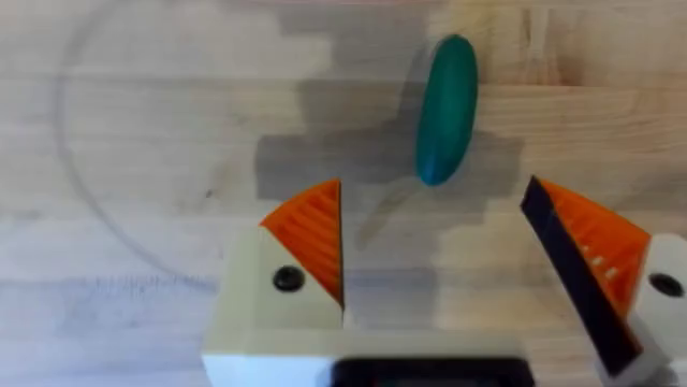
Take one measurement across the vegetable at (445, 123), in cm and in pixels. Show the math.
True size ≈ 9.1 cm
Edge pixels: (433, 185), (463, 36)
Apparent size = √((463 - 433)² + (185 - 36)²) = 152 px
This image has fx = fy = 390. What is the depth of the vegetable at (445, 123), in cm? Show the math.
Depth = focal length × true size / apparent size = 390 × 9.1 / 152 = 23.3 cm
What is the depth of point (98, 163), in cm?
25.3
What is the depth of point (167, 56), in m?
0.241
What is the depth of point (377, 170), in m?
0.270
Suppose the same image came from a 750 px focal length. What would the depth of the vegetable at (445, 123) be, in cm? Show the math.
Depth = focal length × true size / apparent size = 750 × 9.1 / 152 = 44.9 cm
